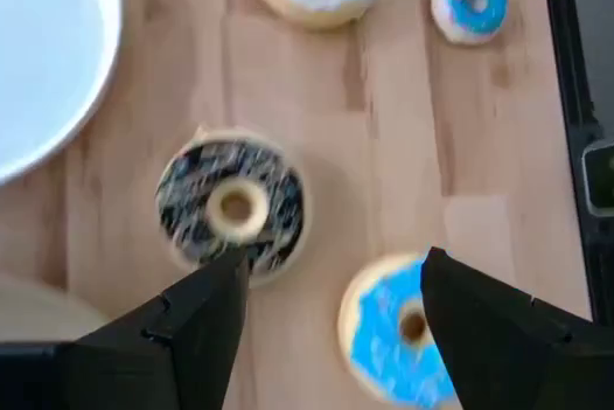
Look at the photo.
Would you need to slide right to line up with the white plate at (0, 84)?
no
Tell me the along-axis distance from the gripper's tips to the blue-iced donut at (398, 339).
For the fingertips to be even with the blue-iced donut at (398, 339), the arm must advance 6.7 cm.
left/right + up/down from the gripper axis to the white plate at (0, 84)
To line the gripper up with the white plate at (0, 84) in its own frame, it should move 17.8 cm to the left and 4.6 cm up.
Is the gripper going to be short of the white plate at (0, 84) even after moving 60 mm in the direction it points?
yes
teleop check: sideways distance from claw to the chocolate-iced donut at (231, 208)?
The left/right displacement of the chocolate-iced donut at (231, 208) relative to the tool tip is 5.0 cm to the left.
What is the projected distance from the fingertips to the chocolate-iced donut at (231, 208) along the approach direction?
Only counting the approach direction, the chocolate-iced donut at (231, 208) is forward of the fingertip plane by 8.9 cm.
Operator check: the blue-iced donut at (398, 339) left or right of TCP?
From the hand's current position, the blue-iced donut at (398, 339) is to the right.
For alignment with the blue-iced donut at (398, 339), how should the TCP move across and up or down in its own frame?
In the gripper's frame, pointing the fingers straight at the blue-iced donut at (398, 339) calls for a shift of 3.8 cm to the right and 8.1 cm down.
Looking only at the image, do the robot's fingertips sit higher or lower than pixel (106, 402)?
The robot's fingertips are higher in the image.
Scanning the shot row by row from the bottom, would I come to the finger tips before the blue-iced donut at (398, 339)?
No.
